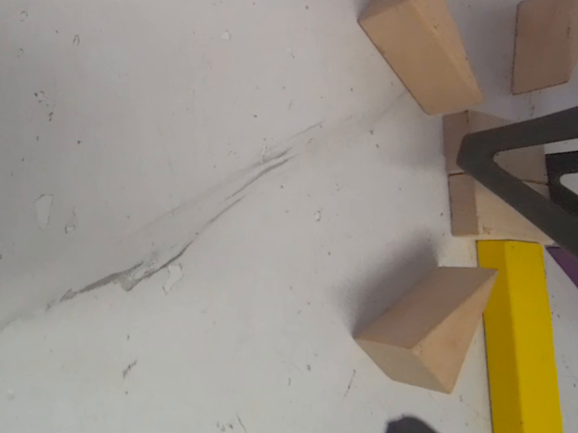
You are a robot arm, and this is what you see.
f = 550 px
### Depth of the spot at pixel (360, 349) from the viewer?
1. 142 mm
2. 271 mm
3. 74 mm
2

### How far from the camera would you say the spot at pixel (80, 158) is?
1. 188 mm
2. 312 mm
1

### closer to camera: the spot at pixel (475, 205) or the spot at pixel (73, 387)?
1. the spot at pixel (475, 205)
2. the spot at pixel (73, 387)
2

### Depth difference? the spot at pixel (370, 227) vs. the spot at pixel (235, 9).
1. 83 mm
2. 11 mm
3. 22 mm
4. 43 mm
4

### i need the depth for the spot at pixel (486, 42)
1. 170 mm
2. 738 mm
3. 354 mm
3

